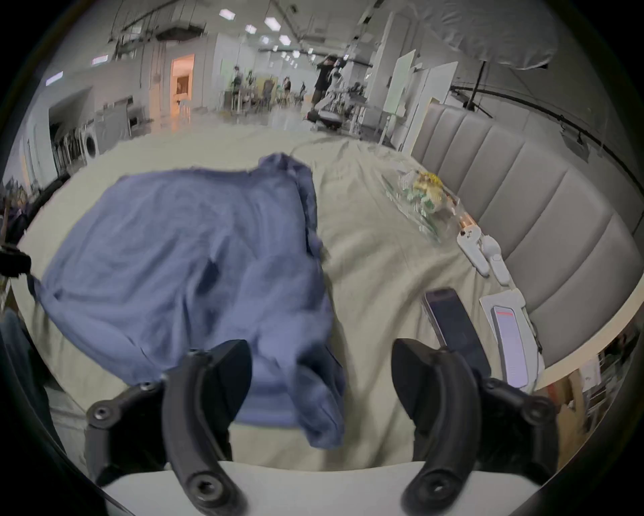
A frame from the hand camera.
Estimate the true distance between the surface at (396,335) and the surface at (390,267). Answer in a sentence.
The segment joining the surface at (396,335) and the surface at (390,267) has a length of 11.3 centimeters.
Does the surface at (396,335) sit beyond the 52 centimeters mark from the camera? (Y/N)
N
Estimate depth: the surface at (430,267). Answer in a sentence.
Along the camera's viewing axis, the surface at (430,267) is 30.3 centimeters out.
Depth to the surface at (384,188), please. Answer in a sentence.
The camera sees the surface at (384,188) at a depth of 48.1 centimeters.
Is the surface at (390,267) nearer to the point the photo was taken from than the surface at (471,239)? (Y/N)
Y
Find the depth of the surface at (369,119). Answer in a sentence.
The camera's distance to the surface at (369,119) comes out to 404.8 centimeters.
